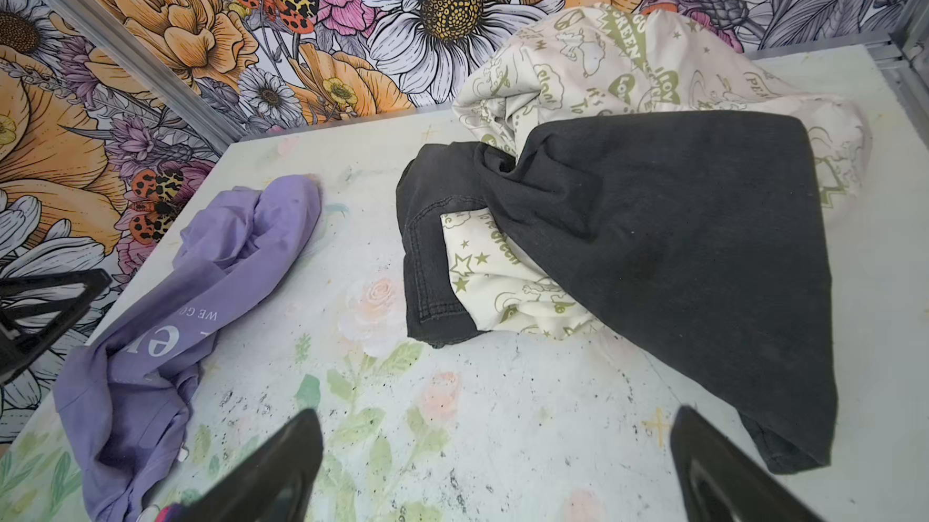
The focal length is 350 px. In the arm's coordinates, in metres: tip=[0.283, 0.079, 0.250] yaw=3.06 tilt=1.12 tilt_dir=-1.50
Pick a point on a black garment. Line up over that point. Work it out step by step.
Black garment: pixel (683, 246)
Spot straight below the gripper: (584, 472)
Offset right in the picture: about 0.105 m
Offset up in the picture: about 0.133 m
Picture right, in the arm's axes = (cos(yaw), sin(yaw)) = (cos(3.06), sin(3.06)) = (-0.997, 0.082)
Picture up, in the arm's axes = (-sin(yaw), cos(yaw)) = (-0.082, -0.997)
Move = offset right * picture right + offset up * picture up = 0.105 * (-0.997, 0.082) + 0.133 * (-0.082, -0.997) = (-0.116, -0.124) m
Target = tip + move = (0.283, 0.079) + (-0.116, -0.124) = (0.167, -0.045) m
Distance to move = sqrt((-0.116)^2 + (-0.124)^2) = 0.170 m
Lined up before moving (within 0.02 m)? 0.170 >= 0.02, so no
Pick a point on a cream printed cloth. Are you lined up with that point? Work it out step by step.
Cream printed cloth: pixel (629, 54)
Spot straight below the gripper: (584, 472)
Offset right in the picture: about 0.096 m
Offset up in the picture: about 0.277 m
Picture right, in the arm's axes = (cos(yaw), sin(yaw)) = (cos(3.06), sin(3.06)) = (-0.997, 0.082)
Picture up, in the arm's axes = (-sin(yaw), cos(yaw)) = (-0.082, -0.997)
Move = offset right * picture right + offset up * picture up = 0.096 * (-0.997, 0.082) + 0.277 * (-0.082, -0.997) = (-0.118, -0.268) m
Target = tip + move = (0.283, 0.079) + (-0.118, -0.268) = (0.165, -0.189) m
Distance to move = sqrt((-0.118)^2 + (-0.268)^2) = 0.293 m
Lined up (within 0.02 m)? 0.293 >= 0.02, so no
